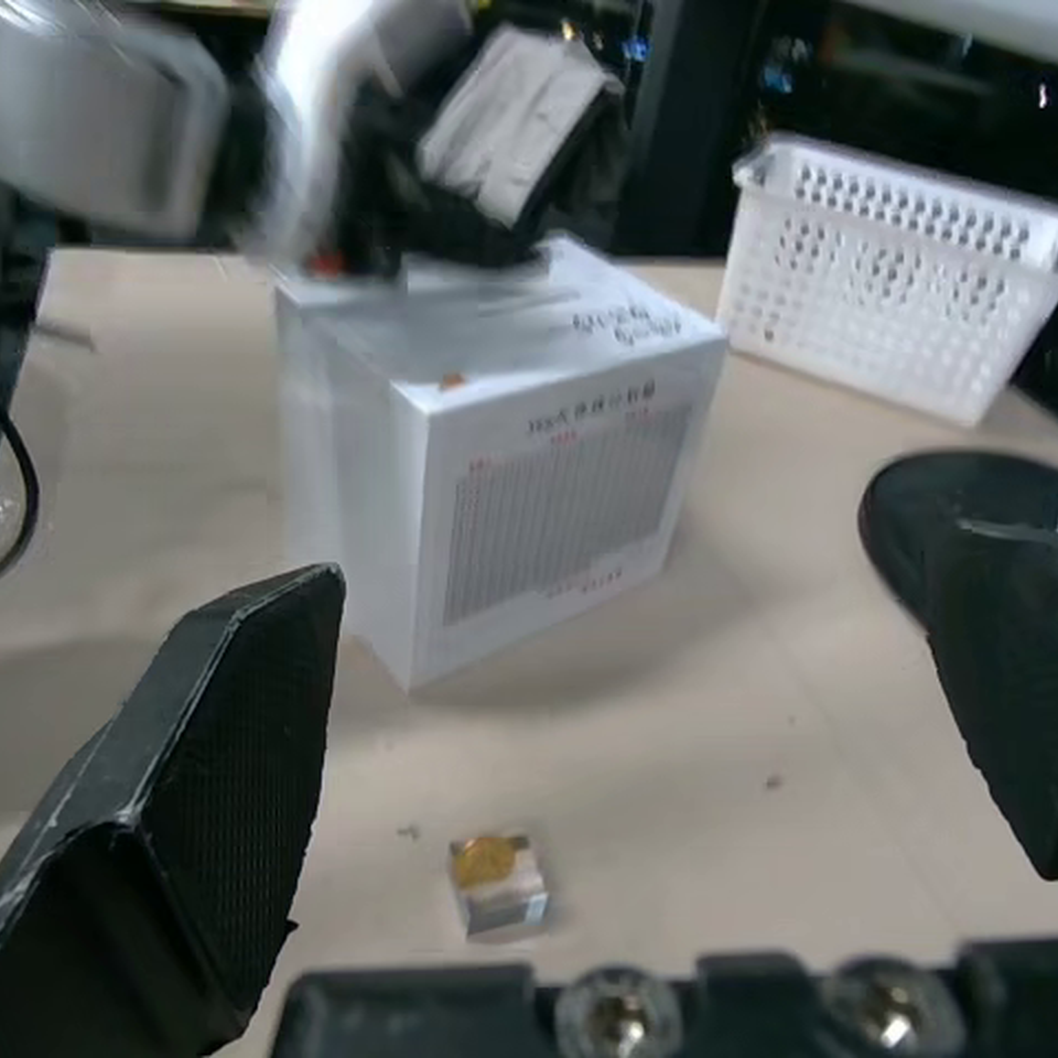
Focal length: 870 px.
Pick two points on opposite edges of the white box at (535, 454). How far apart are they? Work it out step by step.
Physical size ~ 20.9 cm
Edges: (290, 497), (705, 425)
Apparent size = sqrt((705 - 290)**2 + (497 - 425)**2) = 421 px
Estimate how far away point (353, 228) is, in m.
0.312
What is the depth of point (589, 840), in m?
0.343
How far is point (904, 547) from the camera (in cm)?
50.6
